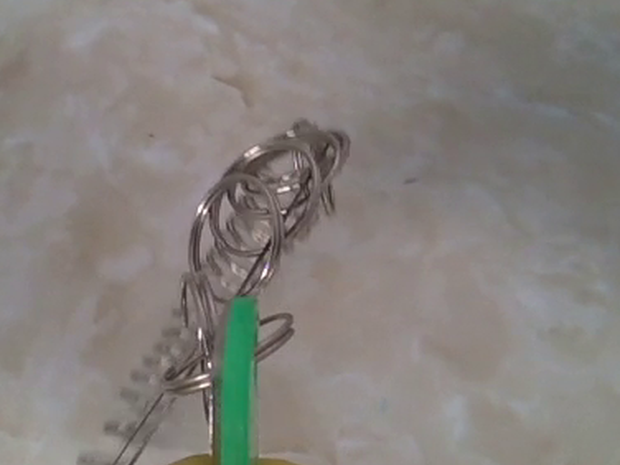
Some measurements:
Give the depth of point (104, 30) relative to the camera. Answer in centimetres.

34.7 centimeters

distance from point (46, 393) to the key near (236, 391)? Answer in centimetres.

24.7 centimeters

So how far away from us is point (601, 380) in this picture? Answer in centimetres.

26.3 centimeters

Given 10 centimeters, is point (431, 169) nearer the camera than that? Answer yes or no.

no

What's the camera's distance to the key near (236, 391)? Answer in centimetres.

6.4 centimeters

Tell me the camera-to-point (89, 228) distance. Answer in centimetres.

30.5 centimeters

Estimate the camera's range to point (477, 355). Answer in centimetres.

27.0 centimeters

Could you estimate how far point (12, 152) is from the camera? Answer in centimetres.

32.4 centimeters

